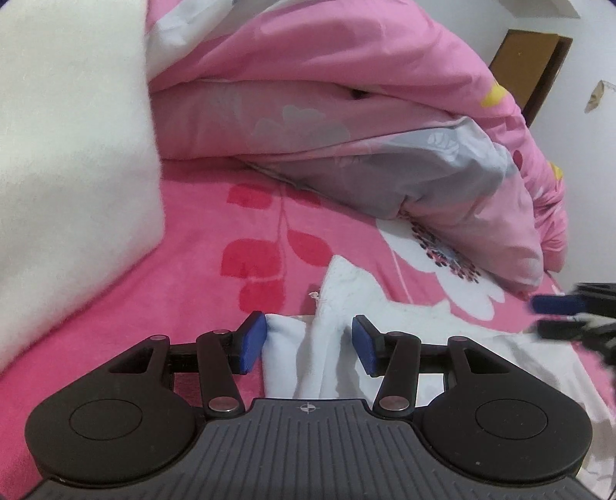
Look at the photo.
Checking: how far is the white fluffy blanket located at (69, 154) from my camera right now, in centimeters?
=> 9 centimeters.
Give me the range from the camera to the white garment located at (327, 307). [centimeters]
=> 16 centimeters.
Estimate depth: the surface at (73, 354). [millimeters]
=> 90 millimeters.
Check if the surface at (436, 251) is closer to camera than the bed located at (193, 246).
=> No.
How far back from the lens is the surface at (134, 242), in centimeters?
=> 14 centimeters.
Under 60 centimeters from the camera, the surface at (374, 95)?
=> Yes.
